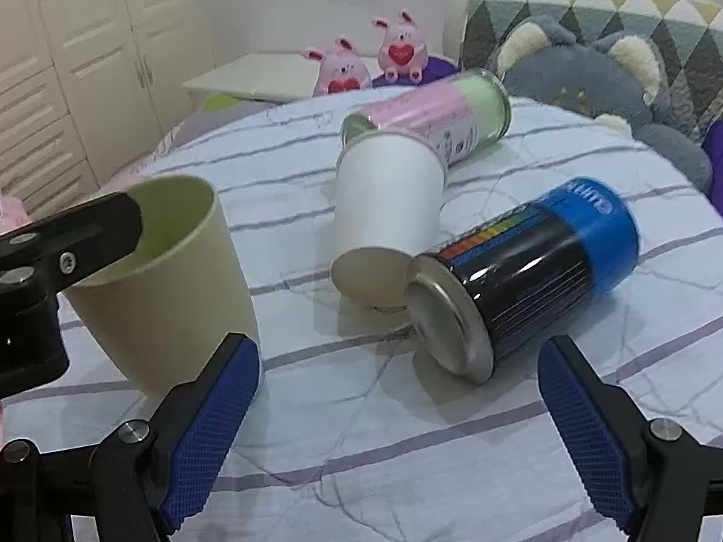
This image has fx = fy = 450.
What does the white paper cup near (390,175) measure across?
Around 2.2 inches
